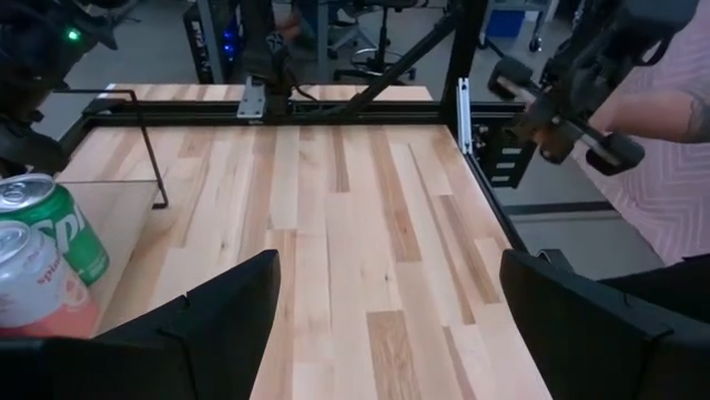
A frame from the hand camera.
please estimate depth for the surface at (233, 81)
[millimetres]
roughly 2385 mm
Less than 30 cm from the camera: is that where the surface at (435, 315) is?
nope
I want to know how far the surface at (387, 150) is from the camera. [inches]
roughly 28 in
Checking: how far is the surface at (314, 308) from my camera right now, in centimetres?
roughly 44 cm
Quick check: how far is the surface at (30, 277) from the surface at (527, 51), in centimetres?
roughly 381 cm
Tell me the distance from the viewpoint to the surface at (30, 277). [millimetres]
roughly 280 mm
